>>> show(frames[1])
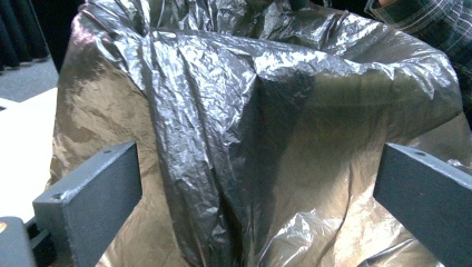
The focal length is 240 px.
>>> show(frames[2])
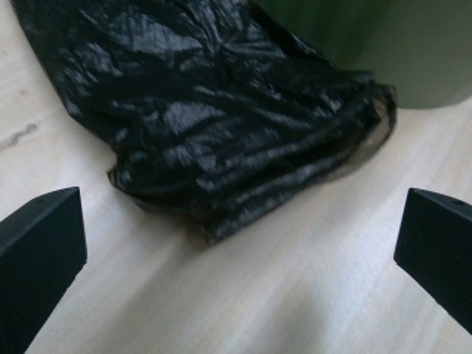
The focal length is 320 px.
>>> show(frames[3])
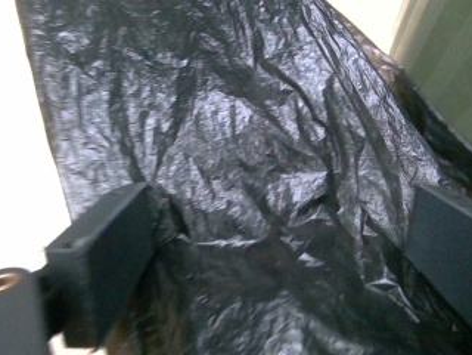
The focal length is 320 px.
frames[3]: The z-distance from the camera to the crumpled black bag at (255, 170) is 0.1 meters.
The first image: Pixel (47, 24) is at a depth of 1.2 meters.
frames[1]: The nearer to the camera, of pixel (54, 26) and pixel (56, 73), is pixel (54, 26).
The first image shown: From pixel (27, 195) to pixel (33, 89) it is 1.9 meters.
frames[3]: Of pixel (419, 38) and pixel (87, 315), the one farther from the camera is pixel (419, 38).
